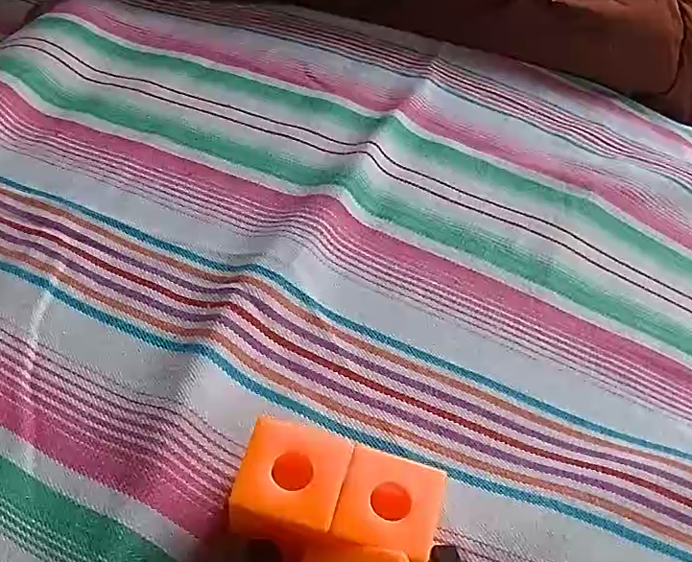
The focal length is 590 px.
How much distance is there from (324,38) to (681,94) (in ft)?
0.710

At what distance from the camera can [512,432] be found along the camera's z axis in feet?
0.467

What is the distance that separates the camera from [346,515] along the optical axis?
0.325 ft

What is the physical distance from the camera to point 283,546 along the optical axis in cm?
10.1

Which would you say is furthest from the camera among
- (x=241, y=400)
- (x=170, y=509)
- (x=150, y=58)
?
(x=150, y=58)

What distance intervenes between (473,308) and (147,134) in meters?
0.129

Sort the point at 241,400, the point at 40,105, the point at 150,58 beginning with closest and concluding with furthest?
1. the point at 241,400
2. the point at 40,105
3. the point at 150,58

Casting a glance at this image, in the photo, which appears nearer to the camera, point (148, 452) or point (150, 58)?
point (148, 452)

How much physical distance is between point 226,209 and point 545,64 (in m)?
0.214

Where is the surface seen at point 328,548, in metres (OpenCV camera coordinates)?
(-0.003, 0.047, 0.097)

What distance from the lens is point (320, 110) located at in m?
0.227

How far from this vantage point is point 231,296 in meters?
0.151

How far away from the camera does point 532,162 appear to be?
230mm

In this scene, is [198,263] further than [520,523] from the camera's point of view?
Yes

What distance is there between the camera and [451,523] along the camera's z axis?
0.401ft

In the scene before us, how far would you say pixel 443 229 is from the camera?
190mm

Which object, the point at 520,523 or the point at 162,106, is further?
the point at 162,106

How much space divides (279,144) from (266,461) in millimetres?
133

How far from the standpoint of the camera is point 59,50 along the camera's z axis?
0.750 ft

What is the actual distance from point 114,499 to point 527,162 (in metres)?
0.194

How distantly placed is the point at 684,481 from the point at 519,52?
240 millimetres

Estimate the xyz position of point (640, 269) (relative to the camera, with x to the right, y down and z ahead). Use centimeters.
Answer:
(10.8, -0.8, 19.9)

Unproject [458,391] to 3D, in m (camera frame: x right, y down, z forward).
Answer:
(0.029, 0.028, 0.148)
